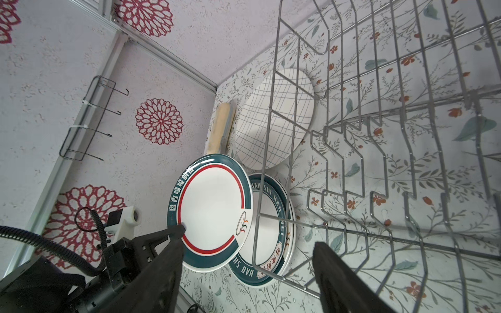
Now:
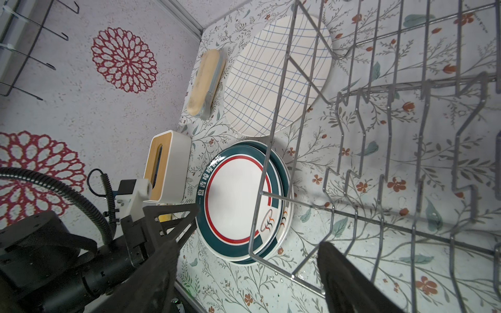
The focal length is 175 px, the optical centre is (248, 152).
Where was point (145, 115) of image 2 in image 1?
[174, 161]
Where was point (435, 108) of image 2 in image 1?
[398, 131]
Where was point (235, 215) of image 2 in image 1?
[250, 241]
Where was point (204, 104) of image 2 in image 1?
[220, 146]
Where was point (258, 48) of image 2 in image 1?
[259, 97]
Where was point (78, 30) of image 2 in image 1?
[127, 105]
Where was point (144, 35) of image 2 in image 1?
[173, 99]
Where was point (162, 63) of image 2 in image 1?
[187, 117]
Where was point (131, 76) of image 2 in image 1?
[163, 132]
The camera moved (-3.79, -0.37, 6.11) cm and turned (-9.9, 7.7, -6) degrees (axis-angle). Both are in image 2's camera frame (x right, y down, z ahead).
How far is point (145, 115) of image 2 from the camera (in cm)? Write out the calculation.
Match in image 1: (174, 161)
Lens distortion: small
Without the rotation = (174, 161) rotated by (9.9, -7.7, 6) degrees = (145, 120)
Disparity in y = 120 - 115 = 5 px, too small to triangulate
Estimated depth ≈ 57.8 cm
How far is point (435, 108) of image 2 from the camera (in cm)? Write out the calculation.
Match in image 1: (398, 131)
Lens distortion: small
Without the rotation = (398, 131) rotated by (9.9, -7.7, 6) degrees = (367, 117)
Disparity in x = 367 - 435 = -68 px
Pixels from centre = 367 - 248 = 119 px
Depth = (focal length × move right - pixels from centre × move ahead) / disparity = (175 × (-3.79) - 119 × 6.11) / (-68) = (-663.25 - 727.09) / (-68) = -1390.34 / (-68) = 20.4 cm
